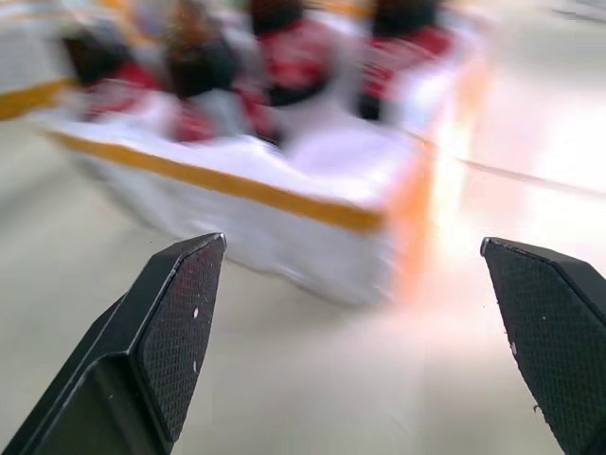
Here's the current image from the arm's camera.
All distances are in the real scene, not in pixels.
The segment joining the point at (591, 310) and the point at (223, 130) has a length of 0.176m.
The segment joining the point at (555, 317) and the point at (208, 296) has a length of 0.073m.
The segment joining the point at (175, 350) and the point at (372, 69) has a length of 0.185m.
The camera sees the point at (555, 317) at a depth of 0.071m.
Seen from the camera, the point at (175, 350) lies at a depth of 0.069m.
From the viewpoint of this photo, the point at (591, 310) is 0.063m away.
